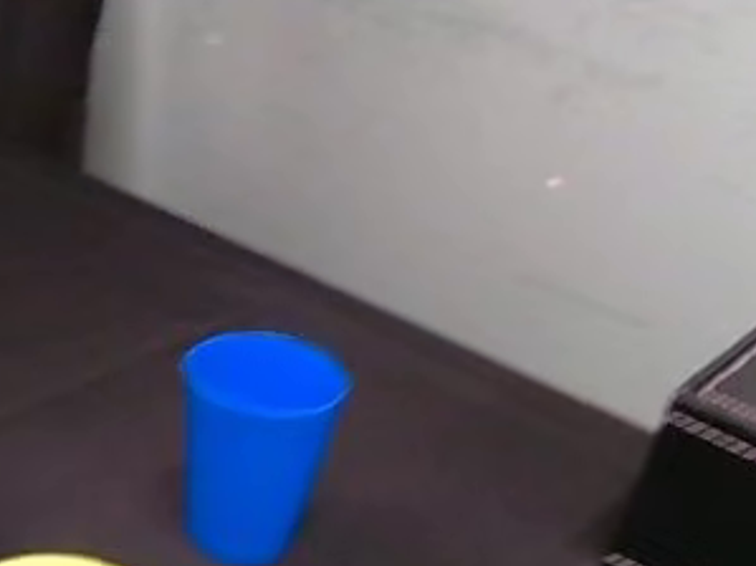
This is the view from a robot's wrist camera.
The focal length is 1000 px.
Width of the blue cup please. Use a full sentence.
Measured across, the blue cup comes to 5.4 cm.

